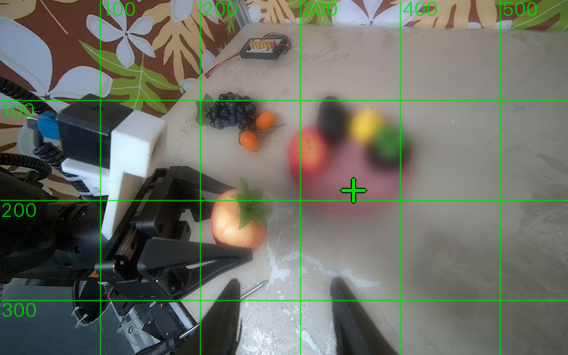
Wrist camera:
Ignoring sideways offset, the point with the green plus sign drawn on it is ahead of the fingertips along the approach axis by 216 millimeters.
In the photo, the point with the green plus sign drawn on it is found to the right of the gripper.
